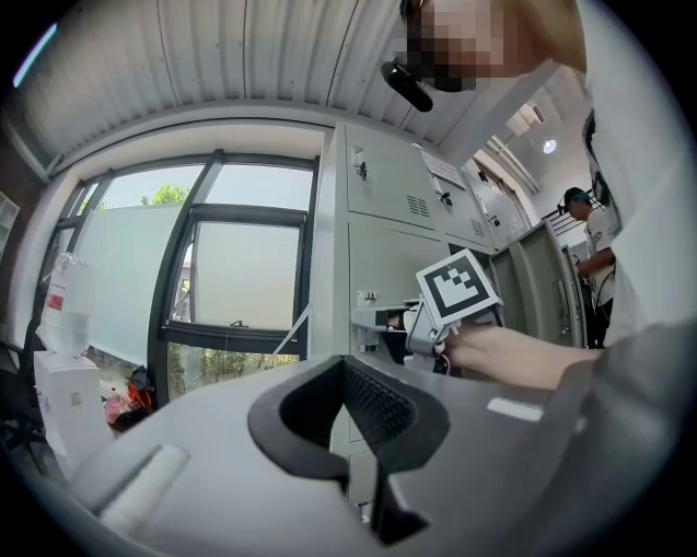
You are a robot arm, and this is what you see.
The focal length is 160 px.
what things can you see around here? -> metal lockers, windows, water dispenser, two people, gripper, black and white marker
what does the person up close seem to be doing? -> opening or closing a locker
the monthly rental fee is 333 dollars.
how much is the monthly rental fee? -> the monthly rental fee is 333 dollars.
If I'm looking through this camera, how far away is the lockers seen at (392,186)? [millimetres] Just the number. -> 414
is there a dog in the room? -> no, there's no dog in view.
